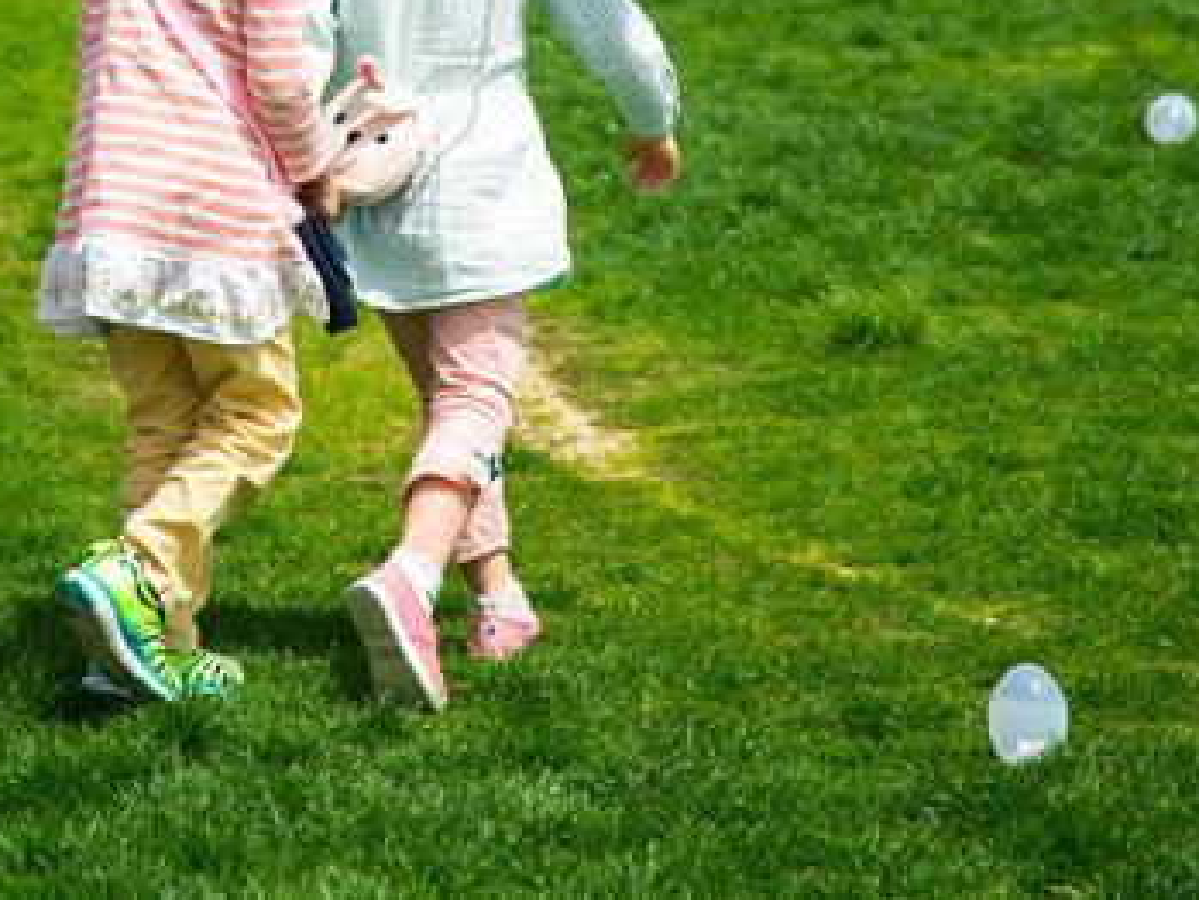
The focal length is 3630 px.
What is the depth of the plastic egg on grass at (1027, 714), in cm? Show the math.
Endpoints: (1027, 662), (1027, 766)
Real size ≈ 14.7 cm
Apparent size = 766 - 662 = 104 px
Depth = focal length × real size / apparent size = 3630 × 14.7 / 104 = 513.1 cm
